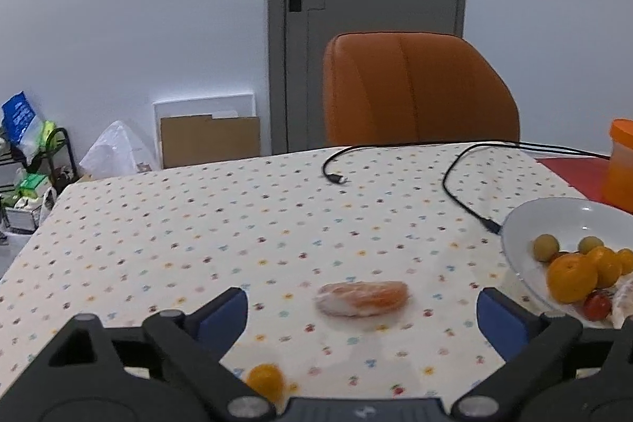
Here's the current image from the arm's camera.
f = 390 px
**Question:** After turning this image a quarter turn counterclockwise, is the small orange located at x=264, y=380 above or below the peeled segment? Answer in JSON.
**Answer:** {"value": "below"}

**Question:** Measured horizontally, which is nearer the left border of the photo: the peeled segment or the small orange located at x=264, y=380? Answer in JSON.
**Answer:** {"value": "the small orange"}

